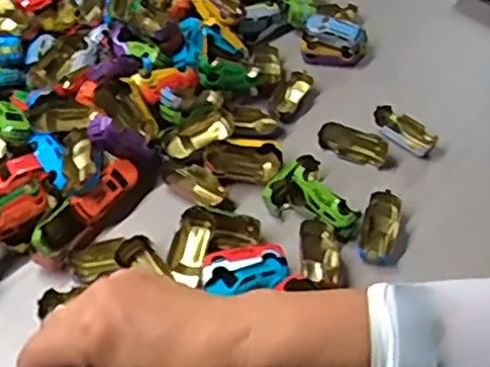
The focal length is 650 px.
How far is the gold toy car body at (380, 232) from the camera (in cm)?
52.1
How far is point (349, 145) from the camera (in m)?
0.584
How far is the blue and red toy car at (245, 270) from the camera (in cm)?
48.3
